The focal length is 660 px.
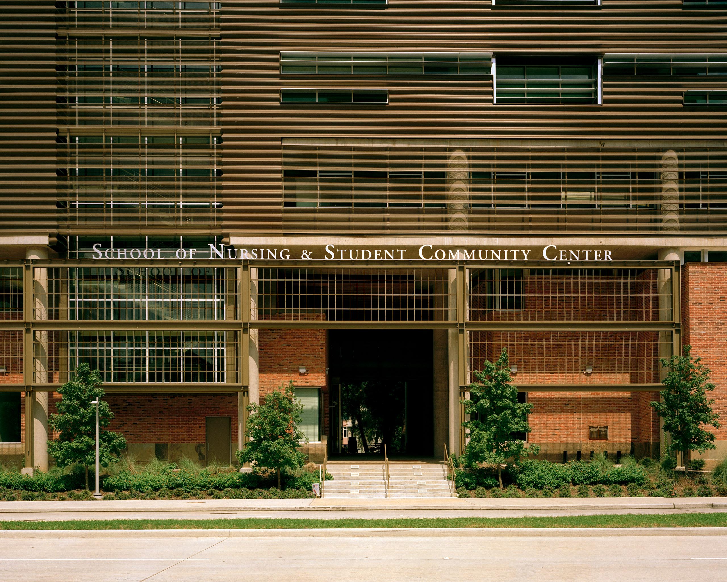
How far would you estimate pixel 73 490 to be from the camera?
24750mm

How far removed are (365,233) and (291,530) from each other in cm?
1506

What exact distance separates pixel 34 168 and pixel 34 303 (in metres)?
5.94

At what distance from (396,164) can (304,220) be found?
15.9ft

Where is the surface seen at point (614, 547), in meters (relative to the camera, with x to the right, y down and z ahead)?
(5.58, 5.68, 14.69)

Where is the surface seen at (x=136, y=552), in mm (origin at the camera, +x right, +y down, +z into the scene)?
(-4977, 5737, 14539)

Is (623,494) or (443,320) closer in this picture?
(623,494)

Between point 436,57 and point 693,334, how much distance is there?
16.3 metres

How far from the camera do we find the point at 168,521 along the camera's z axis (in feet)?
59.3

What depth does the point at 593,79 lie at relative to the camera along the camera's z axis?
29891 millimetres

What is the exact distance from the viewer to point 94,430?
24906 millimetres

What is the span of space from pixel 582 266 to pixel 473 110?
27.3 feet

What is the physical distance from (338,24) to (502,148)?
912 cm

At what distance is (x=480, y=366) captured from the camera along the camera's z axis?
28750 millimetres

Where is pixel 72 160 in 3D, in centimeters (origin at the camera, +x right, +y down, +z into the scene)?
(-1295, -579, 2945)

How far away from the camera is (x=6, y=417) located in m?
29.6

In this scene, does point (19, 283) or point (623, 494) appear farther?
point (19, 283)

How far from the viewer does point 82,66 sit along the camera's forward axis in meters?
29.9

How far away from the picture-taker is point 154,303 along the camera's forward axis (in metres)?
28.7

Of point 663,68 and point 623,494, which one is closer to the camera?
point 623,494

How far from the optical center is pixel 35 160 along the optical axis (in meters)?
29.0
